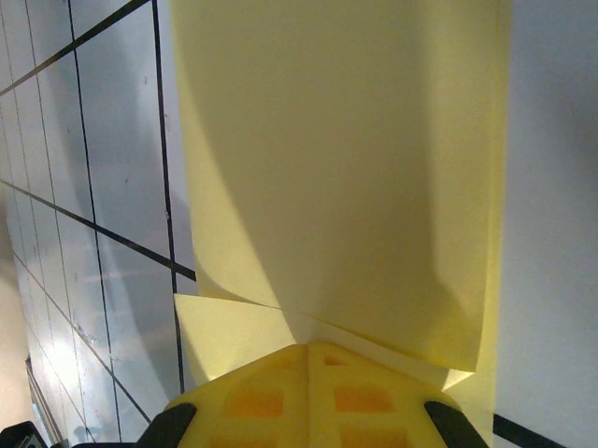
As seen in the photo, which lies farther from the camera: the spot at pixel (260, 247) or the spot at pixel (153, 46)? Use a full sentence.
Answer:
Looking at the spot at pixel (260, 247) and the spot at pixel (153, 46), the one further back is the spot at pixel (153, 46).
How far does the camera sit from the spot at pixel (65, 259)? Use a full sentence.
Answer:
The z-distance from the camera to the spot at pixel (65, 259) is 28.7 cm.
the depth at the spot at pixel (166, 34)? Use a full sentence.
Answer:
The distance from the camera to the spot at pixel (166, 34) is 12.5 cm.
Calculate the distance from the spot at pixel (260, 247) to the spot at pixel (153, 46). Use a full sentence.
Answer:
A string stretched from the spot at pixel (260, 247) to the spot at pixel (153, 46) would measure 8.8 cm.
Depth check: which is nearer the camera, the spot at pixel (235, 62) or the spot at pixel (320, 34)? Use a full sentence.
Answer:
Between the spot at pixel (235, 62) and the spot at pixel (320, 34), the one that comes first in depth is the spot at pixel (320, 34).
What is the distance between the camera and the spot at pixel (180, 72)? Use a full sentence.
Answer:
The spot at pixel (180, 72) lies at roughly 11.9 cm from the camera.
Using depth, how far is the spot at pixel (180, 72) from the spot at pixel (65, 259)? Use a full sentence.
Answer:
As the crow flies, the spot at pixel (180, 72) to the spot at pixel (65, 259) is 23.5 cm.
